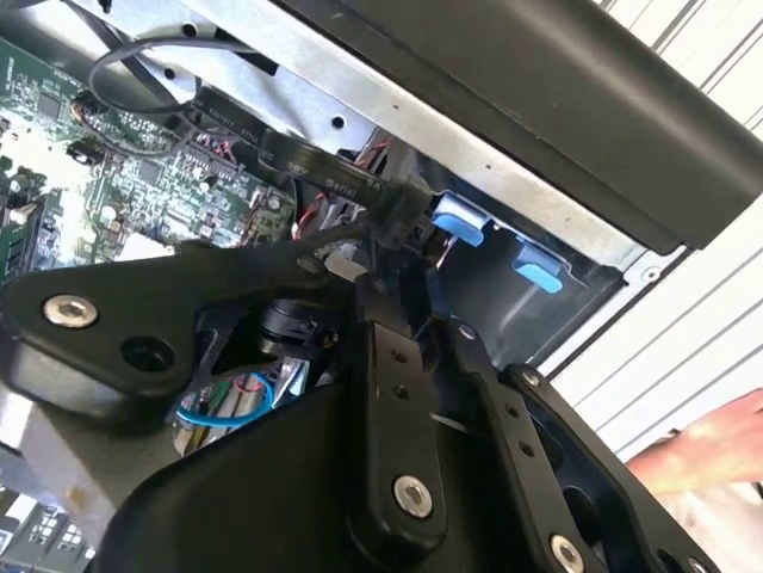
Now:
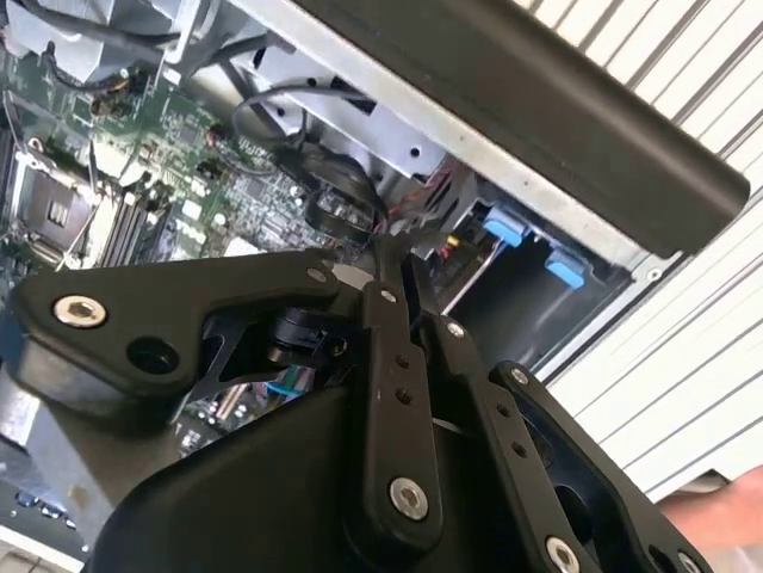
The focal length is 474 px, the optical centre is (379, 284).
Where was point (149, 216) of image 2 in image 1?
[12, 214]
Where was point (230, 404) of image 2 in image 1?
hidden
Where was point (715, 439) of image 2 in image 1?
[674, 404]
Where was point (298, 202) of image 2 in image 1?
[205, 186]
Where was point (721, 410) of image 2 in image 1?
[681, 375]
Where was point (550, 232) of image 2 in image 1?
[519, 226]
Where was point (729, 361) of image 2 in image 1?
[689, 327]
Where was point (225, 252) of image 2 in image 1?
[123, 251]
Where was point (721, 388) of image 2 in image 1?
[681, 354]
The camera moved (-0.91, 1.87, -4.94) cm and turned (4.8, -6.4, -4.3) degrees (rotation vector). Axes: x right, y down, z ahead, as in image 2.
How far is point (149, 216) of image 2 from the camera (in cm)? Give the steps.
In image 1: (12, 214)
Lens distortion: small
Corrected for the turn = (12, 214) rotated by (-4.8, 6.4, 4.3) degrees = (98, 235)
Parallax in x = 98 - 149 = -51 px
Pixels from centre = 98 - 379 = -281 px
Depth = (focal length * move right - pixels from centre * move ahead) / parallax = (474 * (-0.91) - (-281) * (-4.94)) / (-51) = (-431.34 - 1388.14) / (-51) = -1819.48 / (-51) = 35.7 cm
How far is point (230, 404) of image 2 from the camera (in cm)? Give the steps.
In image 1: hidden, so can't triangulate
Depth: about 43.9 cm
